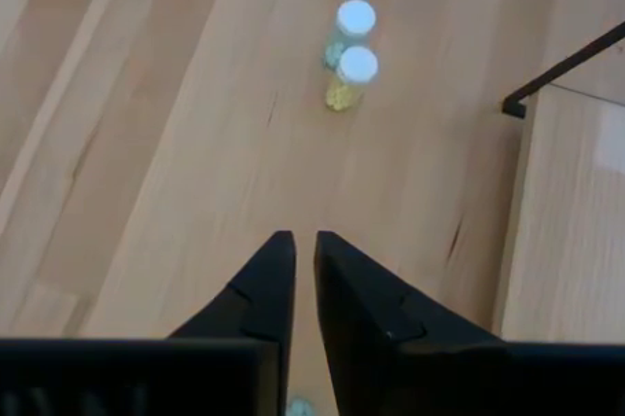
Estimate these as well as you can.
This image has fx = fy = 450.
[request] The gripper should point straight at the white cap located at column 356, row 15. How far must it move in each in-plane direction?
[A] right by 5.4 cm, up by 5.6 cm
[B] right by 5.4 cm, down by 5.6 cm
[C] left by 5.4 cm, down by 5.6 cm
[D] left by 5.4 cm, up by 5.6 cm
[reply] [A]
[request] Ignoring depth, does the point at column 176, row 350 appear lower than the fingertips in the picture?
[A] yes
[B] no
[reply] [A]
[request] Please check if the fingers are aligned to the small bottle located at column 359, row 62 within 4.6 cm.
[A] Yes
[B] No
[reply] [B]
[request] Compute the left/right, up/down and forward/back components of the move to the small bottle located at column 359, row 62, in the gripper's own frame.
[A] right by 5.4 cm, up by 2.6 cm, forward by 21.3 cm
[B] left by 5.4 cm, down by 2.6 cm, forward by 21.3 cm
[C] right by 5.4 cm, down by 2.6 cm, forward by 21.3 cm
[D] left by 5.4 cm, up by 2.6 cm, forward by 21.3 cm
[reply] [A]
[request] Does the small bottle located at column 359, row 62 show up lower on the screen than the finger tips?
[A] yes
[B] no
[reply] [B]
